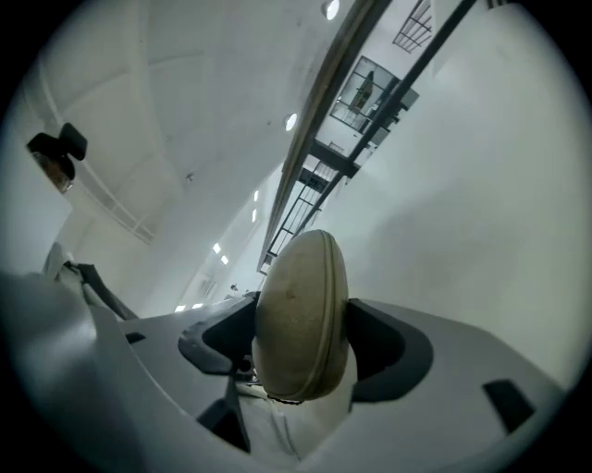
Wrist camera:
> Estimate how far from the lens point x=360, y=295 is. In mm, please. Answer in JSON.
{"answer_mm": 163}
